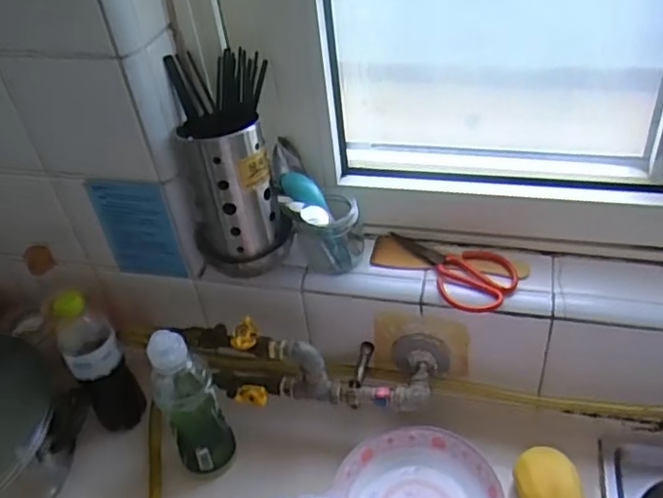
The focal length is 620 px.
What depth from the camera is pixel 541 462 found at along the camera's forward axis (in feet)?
2.304

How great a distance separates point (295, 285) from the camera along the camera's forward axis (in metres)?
0.792

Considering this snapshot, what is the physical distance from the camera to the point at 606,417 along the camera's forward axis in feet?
2.599

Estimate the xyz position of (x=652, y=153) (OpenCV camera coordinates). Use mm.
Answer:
(375, -111, 712)

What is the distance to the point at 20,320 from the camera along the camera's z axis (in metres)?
0.900

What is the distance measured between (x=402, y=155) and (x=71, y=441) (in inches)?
22.51

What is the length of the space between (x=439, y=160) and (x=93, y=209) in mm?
443

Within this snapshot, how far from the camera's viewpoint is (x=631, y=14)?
2.105 ft

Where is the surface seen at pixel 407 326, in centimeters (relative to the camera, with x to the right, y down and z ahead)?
(9.5, 9.7, 77.3)

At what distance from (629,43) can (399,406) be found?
19.02 inches

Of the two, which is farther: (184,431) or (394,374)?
(394,374)

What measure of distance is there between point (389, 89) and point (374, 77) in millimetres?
23

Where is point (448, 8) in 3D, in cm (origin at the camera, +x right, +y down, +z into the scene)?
(13.0, -26.6, 68.1)

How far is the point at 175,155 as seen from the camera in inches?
28.46

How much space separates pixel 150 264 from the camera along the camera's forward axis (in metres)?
0.851

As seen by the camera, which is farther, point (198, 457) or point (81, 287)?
point (81, 287)

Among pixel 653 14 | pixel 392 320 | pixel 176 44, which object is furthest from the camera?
pixel 392 320

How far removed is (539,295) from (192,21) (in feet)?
1.660

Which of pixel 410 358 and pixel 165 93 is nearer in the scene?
pixel 165 93

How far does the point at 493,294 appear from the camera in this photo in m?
0.725

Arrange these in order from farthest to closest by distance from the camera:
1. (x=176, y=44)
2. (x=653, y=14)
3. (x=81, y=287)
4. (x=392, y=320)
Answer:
(x=81, y=287), (x=392, y=320), (x=176, y=44), (x=653, y=14)

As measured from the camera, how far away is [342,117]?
2.479 feet

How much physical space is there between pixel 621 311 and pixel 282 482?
0.502 metres
